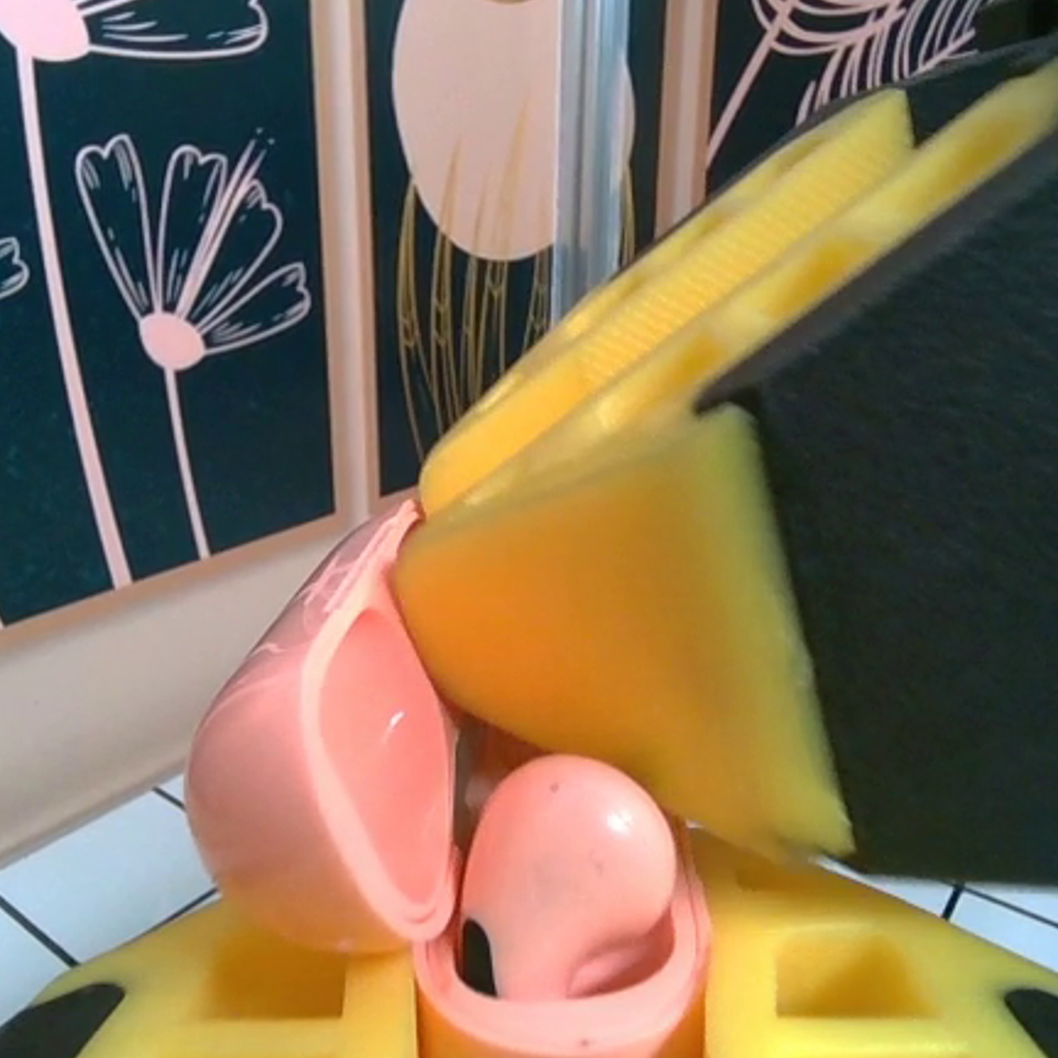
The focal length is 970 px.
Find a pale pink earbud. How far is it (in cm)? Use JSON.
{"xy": [571, 863], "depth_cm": 6.5}
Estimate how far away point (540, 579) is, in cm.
7.0
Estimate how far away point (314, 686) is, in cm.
6.2
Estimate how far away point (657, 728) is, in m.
0.07
